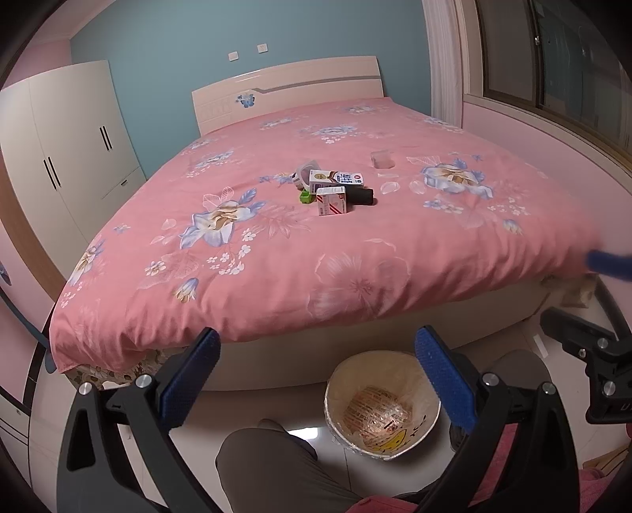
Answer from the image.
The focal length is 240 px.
Input: The spot at <401, 85> vs the spot at <206, 247>: is the first one nearer the camera?
Output: no
Input: Find the depth of the spot at <296, 296>.
Output: About 0.341 m from the camera.
Input: How far off is the spot at <219, 174> from whoever took this picture?
Output: Close to 0.806 m.
Input: what depth is the spot at <450, 238> at
Output: That's 0.354 m.
Input: How much more remote from the camera is the spot at <457, 114> than the spot at <407, 290>?
Output: Looks like 1.255 m.
